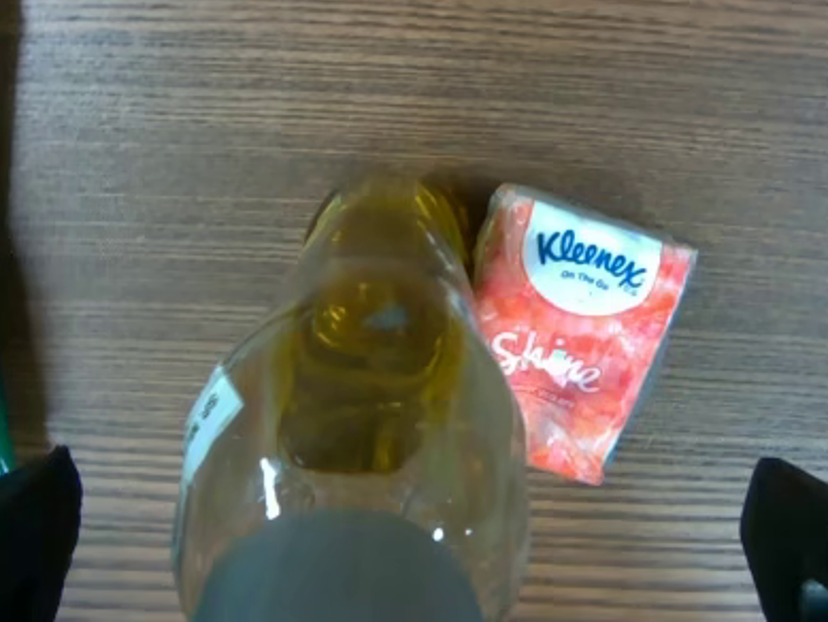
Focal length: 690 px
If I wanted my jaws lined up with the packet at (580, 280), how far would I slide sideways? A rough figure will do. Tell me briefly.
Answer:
Approximately 0.04 m right.
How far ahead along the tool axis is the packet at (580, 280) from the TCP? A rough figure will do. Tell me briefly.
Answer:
0.09 m from the fingertips.
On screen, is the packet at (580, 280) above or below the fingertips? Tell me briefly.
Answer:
The packet at (580, 280) appears above the fingertips in the photo.
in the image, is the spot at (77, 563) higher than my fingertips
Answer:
No.
